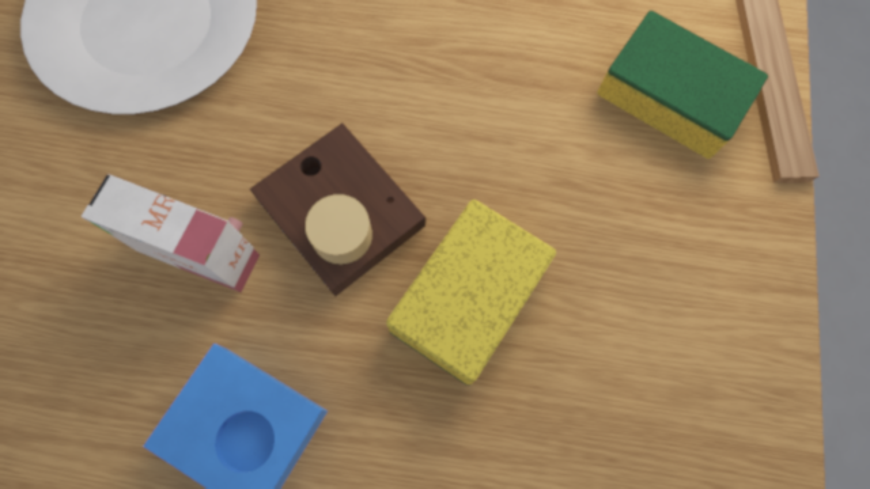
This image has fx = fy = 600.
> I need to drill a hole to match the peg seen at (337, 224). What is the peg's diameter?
1.7 inches
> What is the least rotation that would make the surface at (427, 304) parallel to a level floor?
0 deg
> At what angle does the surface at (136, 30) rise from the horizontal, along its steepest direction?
0 deg
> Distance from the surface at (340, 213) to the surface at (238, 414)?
5.8 inches
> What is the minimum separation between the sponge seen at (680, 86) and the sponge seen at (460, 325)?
5.6 inches
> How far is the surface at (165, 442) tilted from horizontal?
0 deg
